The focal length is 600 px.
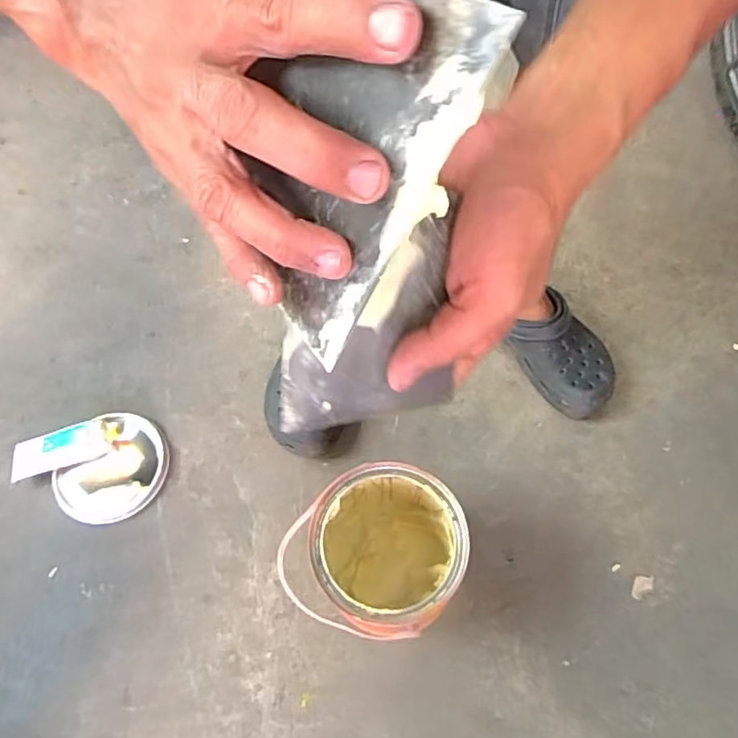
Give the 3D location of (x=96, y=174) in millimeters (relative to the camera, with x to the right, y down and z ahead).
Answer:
(-484, -344, 1071)

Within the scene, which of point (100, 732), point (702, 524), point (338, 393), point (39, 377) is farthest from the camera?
point (39, 377)

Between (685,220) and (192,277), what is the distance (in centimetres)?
78.8

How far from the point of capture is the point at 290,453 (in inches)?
31.66

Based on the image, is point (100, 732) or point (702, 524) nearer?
point (100, 732)

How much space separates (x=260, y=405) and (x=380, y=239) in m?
0.649

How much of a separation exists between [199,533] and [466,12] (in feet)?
2.341

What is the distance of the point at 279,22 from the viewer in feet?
0.638

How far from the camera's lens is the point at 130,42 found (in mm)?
232

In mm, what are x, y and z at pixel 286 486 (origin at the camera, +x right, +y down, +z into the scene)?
(-108, 155, 793)

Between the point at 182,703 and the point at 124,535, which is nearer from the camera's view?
the point at 182,703

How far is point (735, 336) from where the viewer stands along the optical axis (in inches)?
33.62

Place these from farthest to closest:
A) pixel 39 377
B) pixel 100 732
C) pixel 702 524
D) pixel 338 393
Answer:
pixel 39 377 → pixel 702 524 → pixel 100 732 → pixel 338 393

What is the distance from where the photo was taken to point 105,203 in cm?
104.0

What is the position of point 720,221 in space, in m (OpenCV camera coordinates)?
(0.556, -0.233, 0.954)

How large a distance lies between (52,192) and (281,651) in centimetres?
86.1

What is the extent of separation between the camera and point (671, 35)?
246 millimetres

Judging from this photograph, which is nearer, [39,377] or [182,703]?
[182,703]

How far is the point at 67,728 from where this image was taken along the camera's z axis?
2.213ft

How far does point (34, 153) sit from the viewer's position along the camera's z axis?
1.110m

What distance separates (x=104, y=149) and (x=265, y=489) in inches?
28.15

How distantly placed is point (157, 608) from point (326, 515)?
0.280 meters

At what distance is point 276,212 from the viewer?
22.2 centimetres
